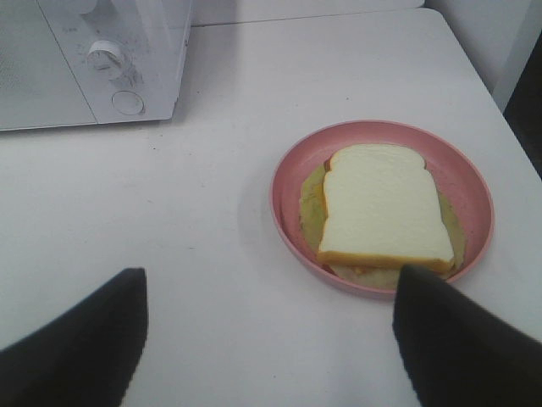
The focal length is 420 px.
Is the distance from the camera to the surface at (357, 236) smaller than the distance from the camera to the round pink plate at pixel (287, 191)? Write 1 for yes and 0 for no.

1

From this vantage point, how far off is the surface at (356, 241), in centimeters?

35.2 centimeters

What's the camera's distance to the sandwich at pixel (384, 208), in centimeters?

37.2 centimeters

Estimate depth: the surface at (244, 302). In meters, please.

0.371 meters

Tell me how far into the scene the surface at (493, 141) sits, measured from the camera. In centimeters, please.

47.6 centimeters

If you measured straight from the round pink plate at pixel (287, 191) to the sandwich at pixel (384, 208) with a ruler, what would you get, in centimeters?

10.6 centimeters

